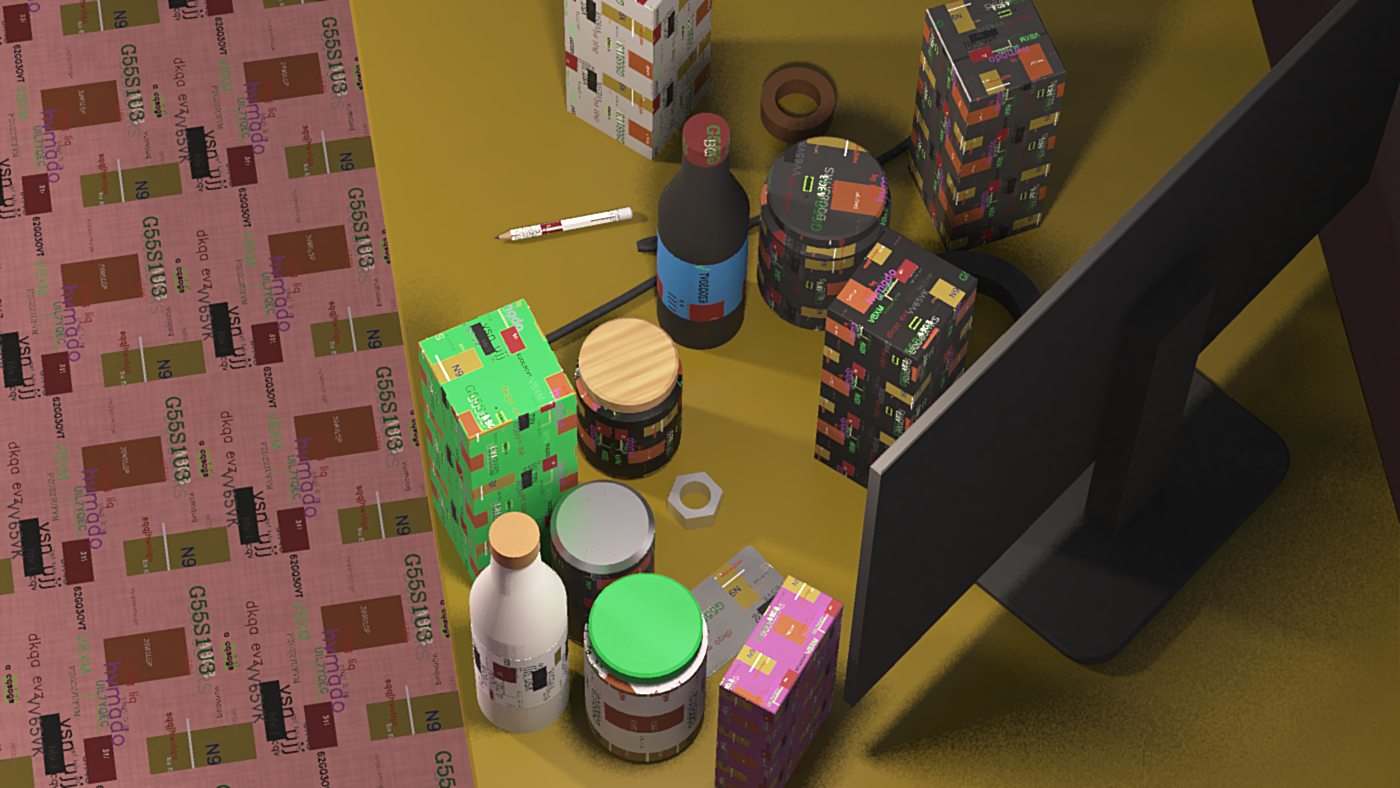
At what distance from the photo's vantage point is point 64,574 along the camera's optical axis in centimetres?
367.3

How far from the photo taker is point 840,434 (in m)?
2.645

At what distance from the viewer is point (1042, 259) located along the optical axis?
9.096 feet

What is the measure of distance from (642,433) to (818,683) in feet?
0.713

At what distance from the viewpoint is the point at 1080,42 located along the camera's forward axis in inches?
112.44

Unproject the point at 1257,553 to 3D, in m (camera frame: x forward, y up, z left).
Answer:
(2.670, -0.105, -0.369)

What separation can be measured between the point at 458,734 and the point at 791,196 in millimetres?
1085

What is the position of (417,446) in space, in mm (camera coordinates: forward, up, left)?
(3739, -49, 262)

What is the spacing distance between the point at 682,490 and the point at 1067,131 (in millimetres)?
394

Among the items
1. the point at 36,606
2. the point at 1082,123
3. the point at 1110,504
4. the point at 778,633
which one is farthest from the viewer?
the point at 36,606

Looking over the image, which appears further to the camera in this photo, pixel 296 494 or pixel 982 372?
pixel 296 494

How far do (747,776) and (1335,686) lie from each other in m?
0.396

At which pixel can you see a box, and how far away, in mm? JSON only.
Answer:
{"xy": [497, 428], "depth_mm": 2455}

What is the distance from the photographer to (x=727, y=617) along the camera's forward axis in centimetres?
264.1

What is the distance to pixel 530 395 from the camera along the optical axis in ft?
8.080

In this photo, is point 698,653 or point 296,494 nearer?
point 698,653

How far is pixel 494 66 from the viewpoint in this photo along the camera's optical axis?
111.77 inches

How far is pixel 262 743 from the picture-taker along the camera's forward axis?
3598mm
